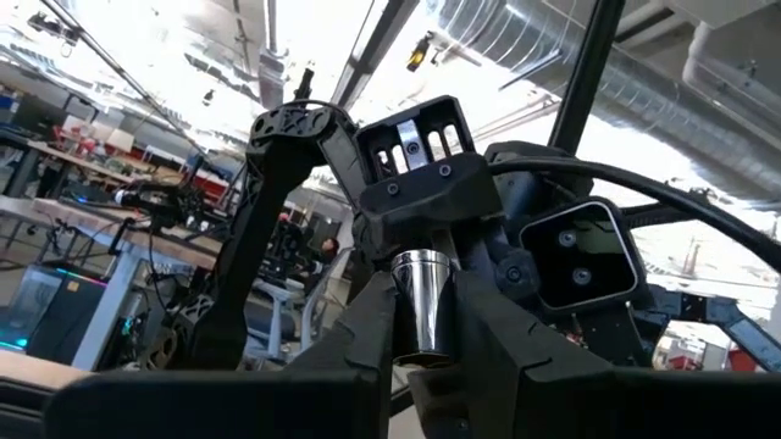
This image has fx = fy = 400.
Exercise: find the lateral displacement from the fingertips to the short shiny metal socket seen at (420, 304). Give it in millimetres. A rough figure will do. 4 left
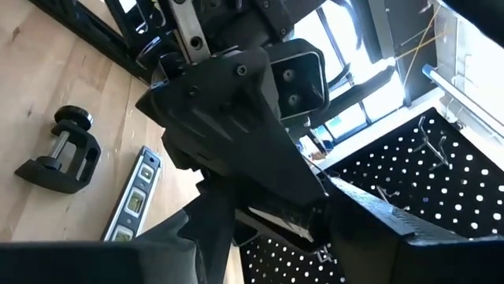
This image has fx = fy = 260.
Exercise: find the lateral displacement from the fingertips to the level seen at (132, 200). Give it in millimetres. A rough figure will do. 181 left
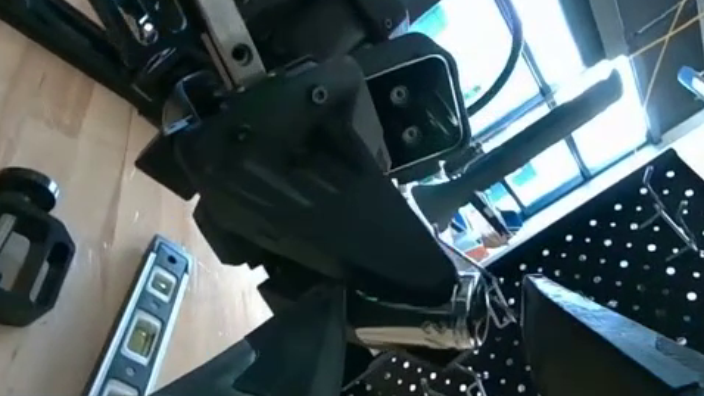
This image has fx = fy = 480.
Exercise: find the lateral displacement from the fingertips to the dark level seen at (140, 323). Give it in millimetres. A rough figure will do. 205 left
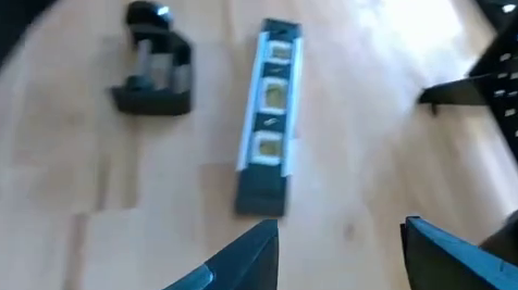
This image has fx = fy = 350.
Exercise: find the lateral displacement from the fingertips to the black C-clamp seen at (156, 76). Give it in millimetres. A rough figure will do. 141 left
